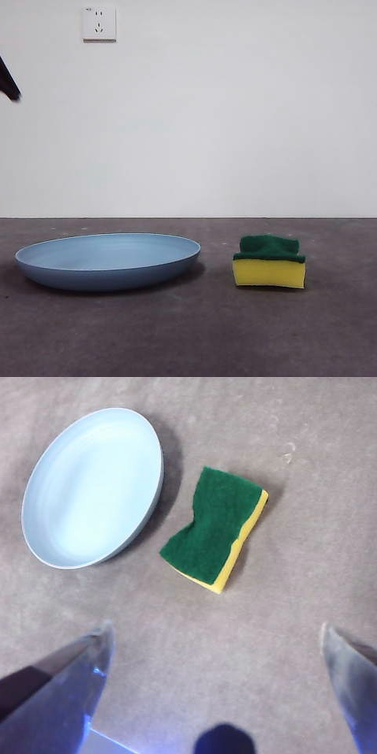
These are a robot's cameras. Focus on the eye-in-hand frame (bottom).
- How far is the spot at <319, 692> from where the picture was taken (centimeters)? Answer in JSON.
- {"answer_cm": 9.0}
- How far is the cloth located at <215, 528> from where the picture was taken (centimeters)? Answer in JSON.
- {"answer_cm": 31.4}
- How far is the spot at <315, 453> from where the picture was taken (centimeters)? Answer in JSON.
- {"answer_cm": 32.4}
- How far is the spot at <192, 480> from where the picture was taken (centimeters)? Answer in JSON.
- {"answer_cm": 38.4}
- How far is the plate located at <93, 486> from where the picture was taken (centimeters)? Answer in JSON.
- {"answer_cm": 44.7}
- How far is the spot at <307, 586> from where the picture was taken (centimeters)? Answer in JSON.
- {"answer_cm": 29.4}
